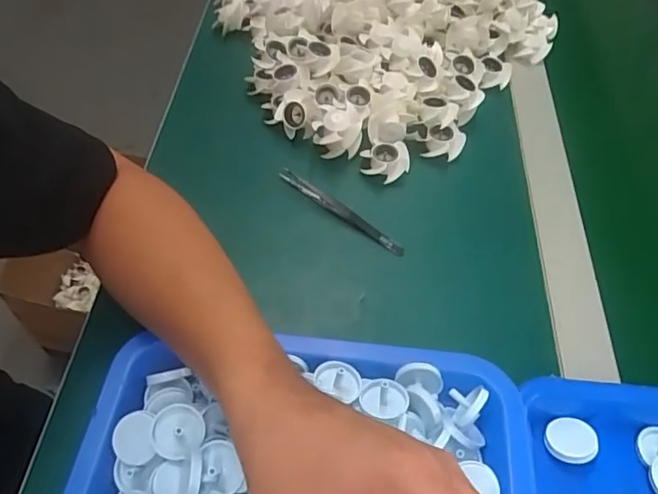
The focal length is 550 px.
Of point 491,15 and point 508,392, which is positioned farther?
point 491,15

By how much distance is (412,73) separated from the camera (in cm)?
52.7

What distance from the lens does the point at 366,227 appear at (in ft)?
1.514

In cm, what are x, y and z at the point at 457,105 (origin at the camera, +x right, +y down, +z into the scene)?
(12.0, -13.3, 51.1)

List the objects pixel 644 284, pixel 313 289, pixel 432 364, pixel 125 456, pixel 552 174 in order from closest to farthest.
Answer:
1. pixel 125 456
2. pixel 432 364
3. pixel 313 289
4. pixel 552 174
5. pixel 644 284

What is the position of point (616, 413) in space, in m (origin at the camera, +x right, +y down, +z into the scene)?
(0.189, 0.110, 0.360)

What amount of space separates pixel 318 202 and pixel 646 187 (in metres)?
1.298

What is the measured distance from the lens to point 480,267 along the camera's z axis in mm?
452

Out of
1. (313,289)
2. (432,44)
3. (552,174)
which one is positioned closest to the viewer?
(313,289)

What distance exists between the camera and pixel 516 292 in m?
0.435

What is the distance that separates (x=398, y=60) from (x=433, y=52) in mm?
44

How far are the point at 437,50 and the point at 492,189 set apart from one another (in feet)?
0.562

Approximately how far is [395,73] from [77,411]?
40.0 cm

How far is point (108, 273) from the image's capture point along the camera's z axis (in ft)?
1.115

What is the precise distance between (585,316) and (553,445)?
1.863 feet

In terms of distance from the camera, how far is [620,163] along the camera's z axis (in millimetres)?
1441

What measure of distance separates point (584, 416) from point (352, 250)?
7.91 inches

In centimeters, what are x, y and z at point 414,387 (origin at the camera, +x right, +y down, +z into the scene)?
(5.5, 9.0, 35.2)

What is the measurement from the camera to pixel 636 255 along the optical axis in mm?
1593

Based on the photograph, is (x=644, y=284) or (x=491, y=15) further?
(x=644, y=284)

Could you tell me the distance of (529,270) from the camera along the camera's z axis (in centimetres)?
44.6

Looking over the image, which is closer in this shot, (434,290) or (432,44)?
(434,290)

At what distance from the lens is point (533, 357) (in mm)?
421
